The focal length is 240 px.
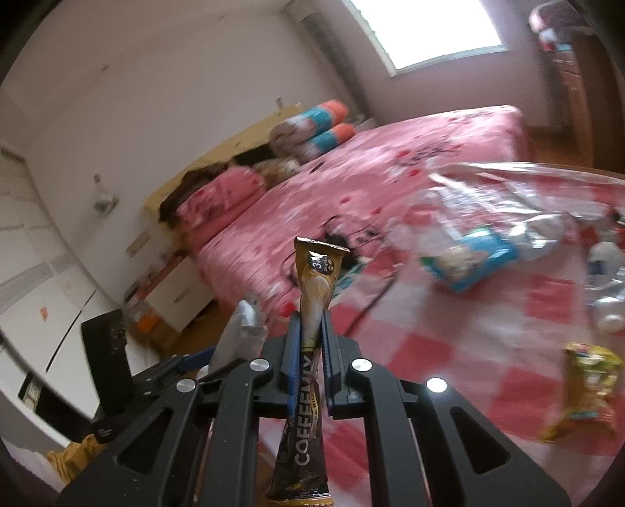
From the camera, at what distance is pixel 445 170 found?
0.41 m

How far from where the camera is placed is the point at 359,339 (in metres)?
0.26

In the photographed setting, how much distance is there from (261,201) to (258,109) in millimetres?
1289

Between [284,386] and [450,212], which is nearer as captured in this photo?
[284,386]

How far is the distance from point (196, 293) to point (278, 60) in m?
2.66

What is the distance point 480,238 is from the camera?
9.09 inches

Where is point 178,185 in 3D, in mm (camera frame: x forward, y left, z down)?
(1716, 1140, -606)

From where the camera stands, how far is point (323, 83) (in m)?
2.44

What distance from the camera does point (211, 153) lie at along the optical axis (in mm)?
1912

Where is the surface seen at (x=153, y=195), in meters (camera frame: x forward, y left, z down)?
(1.683, 1.394, -0.537)

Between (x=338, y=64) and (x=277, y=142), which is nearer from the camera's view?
(x=277, y=142)

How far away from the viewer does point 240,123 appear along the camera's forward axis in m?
2.04

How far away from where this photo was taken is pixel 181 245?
5.651 ft

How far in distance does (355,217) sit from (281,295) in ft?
1.07

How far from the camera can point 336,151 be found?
1.71m

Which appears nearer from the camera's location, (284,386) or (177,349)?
(284,386)

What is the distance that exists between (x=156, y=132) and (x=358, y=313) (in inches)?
91.76

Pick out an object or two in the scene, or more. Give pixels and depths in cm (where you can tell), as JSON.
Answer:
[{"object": "red-and-white checked cloth", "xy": [469, 351], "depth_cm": 17.6}, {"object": "yellow wrapper", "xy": [586, 390]}, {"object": "grey packet", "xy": [242, 335]}, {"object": "blue-white packet", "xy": [465, 257], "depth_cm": 22.1}, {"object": "clear bottle", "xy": [606, 265]}]
